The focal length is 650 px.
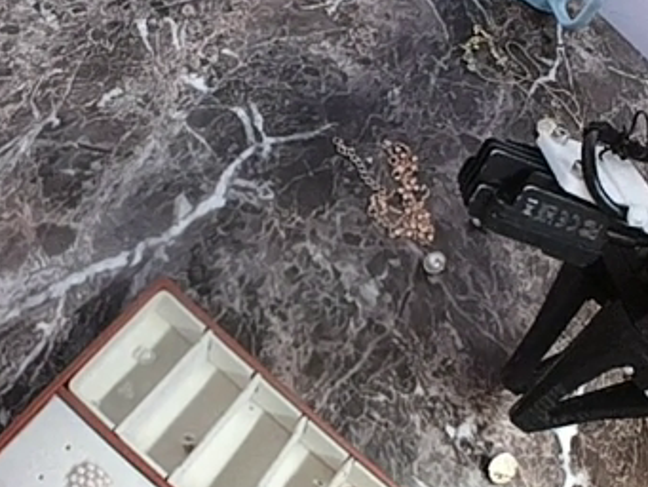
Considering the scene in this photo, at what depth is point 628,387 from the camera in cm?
25.4

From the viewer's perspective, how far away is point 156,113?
305mm

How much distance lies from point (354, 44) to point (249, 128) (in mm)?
105

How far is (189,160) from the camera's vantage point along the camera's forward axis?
301 millimetres

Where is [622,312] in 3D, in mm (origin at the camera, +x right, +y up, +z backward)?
(111, -25, -225)

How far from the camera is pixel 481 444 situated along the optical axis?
297 mm

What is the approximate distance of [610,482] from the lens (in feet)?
1.05

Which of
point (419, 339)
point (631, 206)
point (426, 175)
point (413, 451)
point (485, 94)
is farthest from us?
point (485, 94)

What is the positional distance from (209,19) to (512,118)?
20.6 cm

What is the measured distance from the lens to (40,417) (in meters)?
0.20

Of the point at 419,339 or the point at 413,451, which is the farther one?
the point at 419,339

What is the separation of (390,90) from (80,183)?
0.630ft

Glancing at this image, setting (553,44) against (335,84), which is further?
(553,44)

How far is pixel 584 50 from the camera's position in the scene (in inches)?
20.10

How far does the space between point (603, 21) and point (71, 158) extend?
0.50m

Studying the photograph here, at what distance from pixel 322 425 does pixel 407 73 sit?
0.776ft

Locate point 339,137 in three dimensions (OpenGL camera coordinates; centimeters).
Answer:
(0.8, 5.6, -34.6)

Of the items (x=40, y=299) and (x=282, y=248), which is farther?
(x=282, y=248)

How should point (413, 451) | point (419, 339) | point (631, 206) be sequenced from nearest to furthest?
point (631, 206), point (413, 451), point (419, 339)

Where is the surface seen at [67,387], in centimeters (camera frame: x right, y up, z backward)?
(-8.9, -5.0, -21.2)

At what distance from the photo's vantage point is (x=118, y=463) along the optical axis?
207 mm

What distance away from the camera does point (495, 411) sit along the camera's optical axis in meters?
0.31

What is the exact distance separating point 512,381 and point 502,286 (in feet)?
0.22
